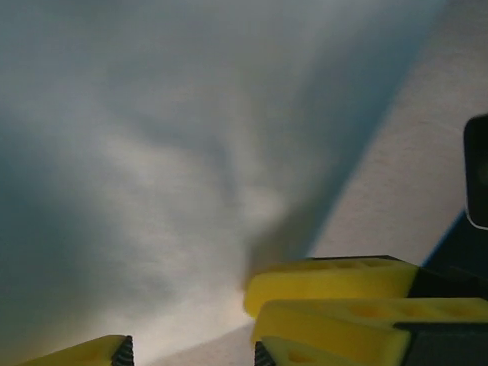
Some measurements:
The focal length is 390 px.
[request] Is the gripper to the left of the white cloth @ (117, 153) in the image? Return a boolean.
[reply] False
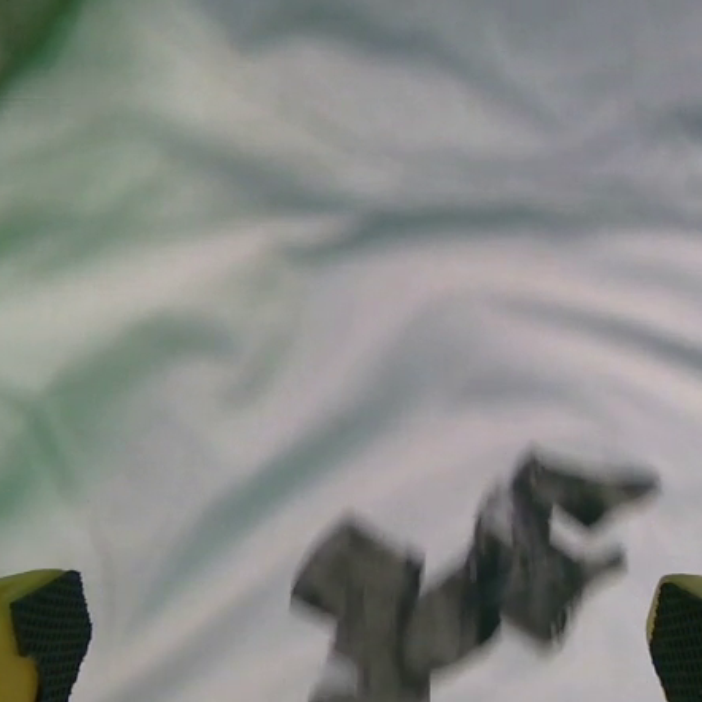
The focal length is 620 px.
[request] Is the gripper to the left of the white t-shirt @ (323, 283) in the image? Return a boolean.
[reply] False
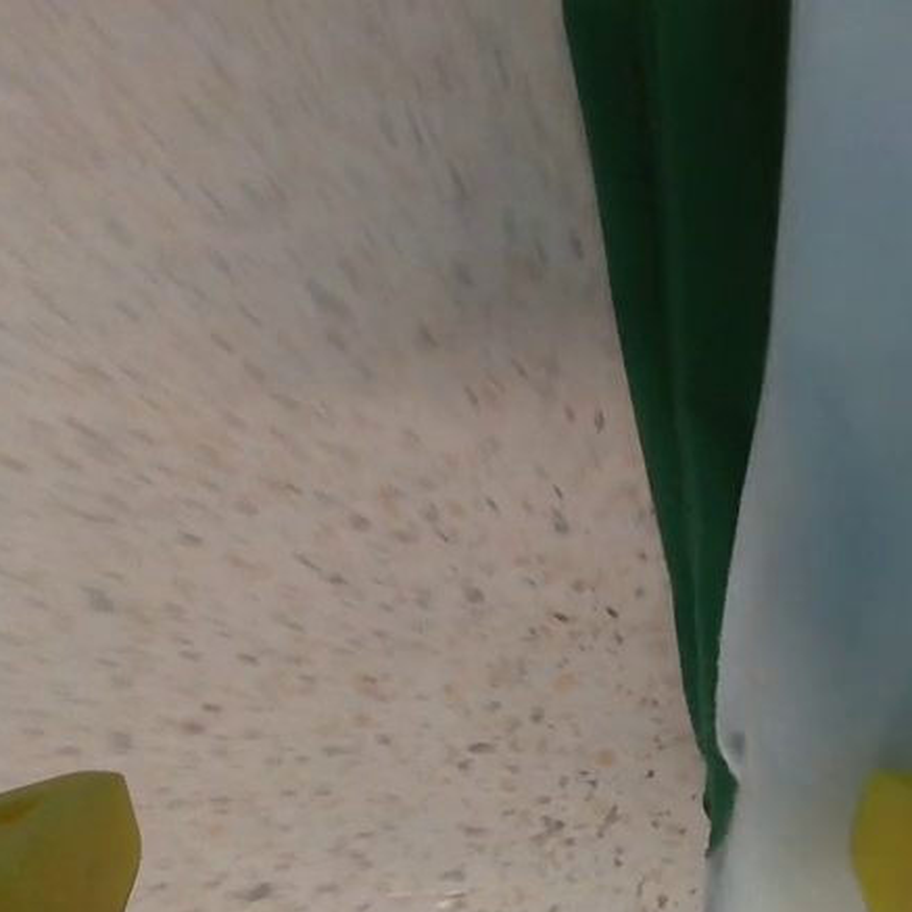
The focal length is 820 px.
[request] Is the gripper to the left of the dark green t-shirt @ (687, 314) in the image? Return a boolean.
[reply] True
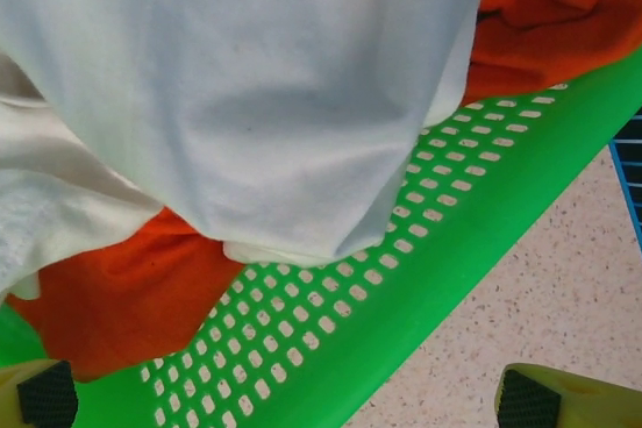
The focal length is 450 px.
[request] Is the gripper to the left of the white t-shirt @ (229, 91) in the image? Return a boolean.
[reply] False
